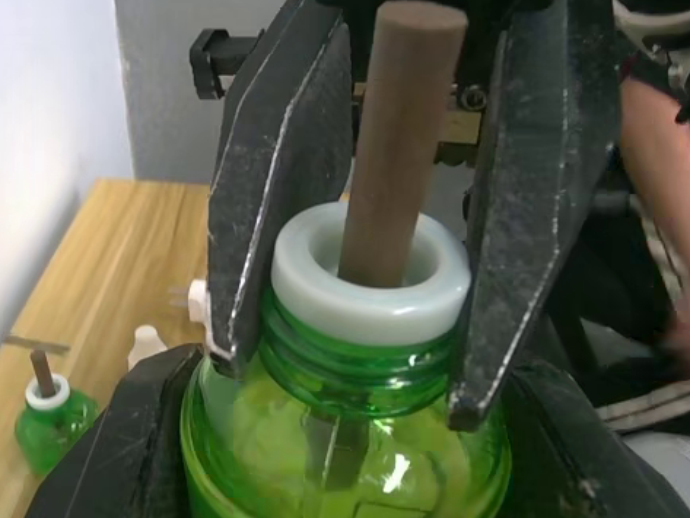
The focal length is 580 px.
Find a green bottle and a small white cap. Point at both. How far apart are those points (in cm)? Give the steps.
Green bottle: pixel (57, 416), depth ≈ 28.2 cm
Small white cap: pixel (32, 394), depth ≈ 28.3 cm
Gap in the image plane ≈ 1.7 cm
Depth gap = 28.3 - 28.2 = 0.1 cm
Distance = √(gap in the image plane² + depth gap²) = √(1.7² + 0.1²) = 1.7 cm
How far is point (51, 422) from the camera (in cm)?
28.2
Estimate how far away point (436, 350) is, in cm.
6.2
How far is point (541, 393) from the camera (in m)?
0.07
